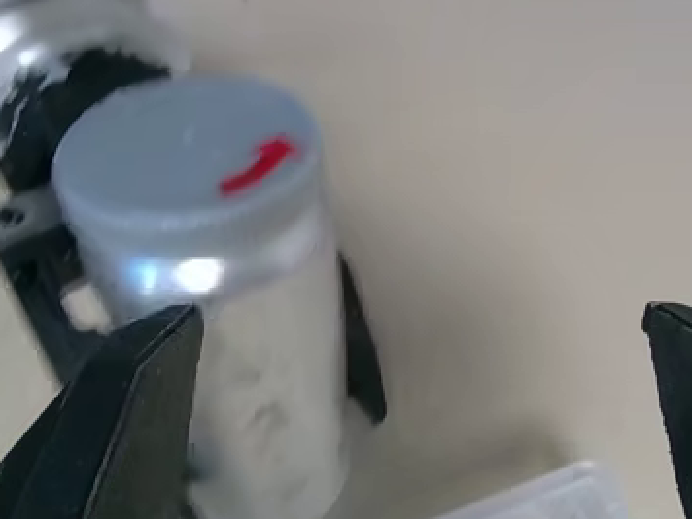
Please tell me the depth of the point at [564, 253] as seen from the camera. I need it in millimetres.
Depth: 362 millimetres.
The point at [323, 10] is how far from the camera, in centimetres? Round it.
I'd say 51 centimetres.
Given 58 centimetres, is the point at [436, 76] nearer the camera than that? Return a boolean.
True
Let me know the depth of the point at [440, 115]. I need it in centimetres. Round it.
Maybe 43 centimetres.
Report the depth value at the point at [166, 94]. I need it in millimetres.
Estimated at 156 millimetres.
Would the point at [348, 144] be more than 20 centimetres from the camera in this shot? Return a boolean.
True
